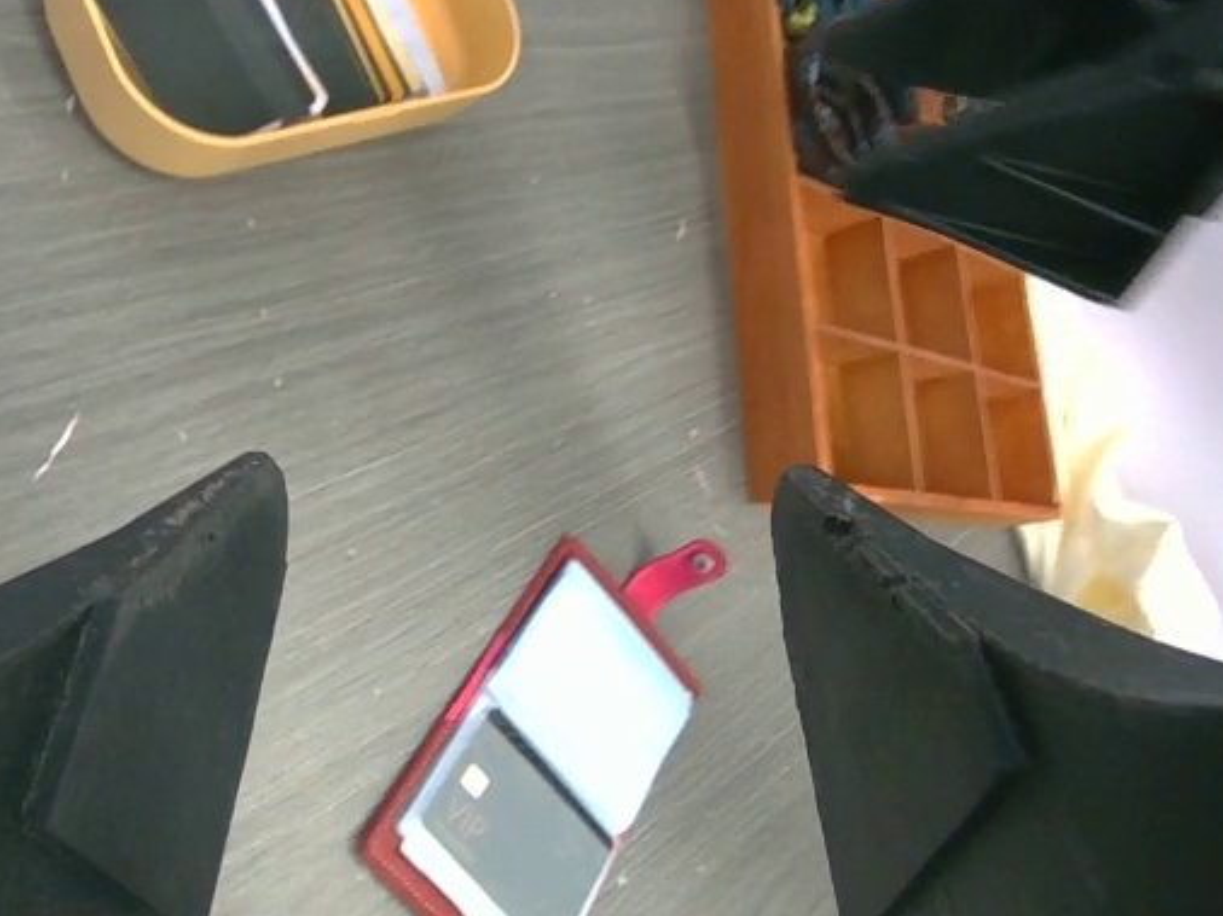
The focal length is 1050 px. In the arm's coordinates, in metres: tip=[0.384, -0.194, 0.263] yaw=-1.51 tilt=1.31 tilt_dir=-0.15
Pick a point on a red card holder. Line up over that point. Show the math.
Red card holder: pixel (687, 569)
Where the gripper would land: (45, 617)
Gap right in the picture ≈ 0.268 m
Gap up in the picture ≈ 0.041 m
Picture right, in the arm's axes = (cos(yaw), sin(yaw)) = (cos(-1.51), sin(-1.51)) = (0.061, -0.998)
Picture up, in the arm's axes = (-sin(yaw), cos(yaw)) = (0.998, 0.061)
Move = gap right * picture right + gap up * picture up = 0.268 * (0.061, -0.998) + 0.041 * (0.998, 0.061) = (0.057, -0.265) m
New position = tip + move = (0.384, -0.194) + (0.057, -0.265) = (0.441, -0.459) m
Length of the move = sqrt(0.057^2 + (-0.265)^2) = 0.271 m
Already lined up (within 0.02 m)? 0.271 >= 0.02, so no
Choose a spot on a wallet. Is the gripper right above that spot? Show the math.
Wallet: pixel (494, 835)
Where the gripper would land: (45, 617)
Gap right in the picture ≈ 0.176 m
Gap up in the picture ≈ -0.069 m
Picture right, in the arm's axes = (cos(yaw), sin(yaw)) = (cos(-1.51), sin(-1.51)) = (0.061, -0.998)
Picture up, in the arm's axes = (-sin(yaw), cos(yaw)) = (0.998, 0.061)
Move = gap right * picture right + gap up * picture up = 0.176 * (0.061, -0.998) + (-0.069) * (0.998, 0.061) = (-0.058, -0.180) m
New position = tip + move = (0.384, -0.194) + (-0.058, -0.180) = (0.326, -0.374) m
Length of the move = sqrt((-0.058)^2 + (-0.180)^2) = 0.189 m
Lined up (within 0.02 m)? 0.189 >= 0.02, so no
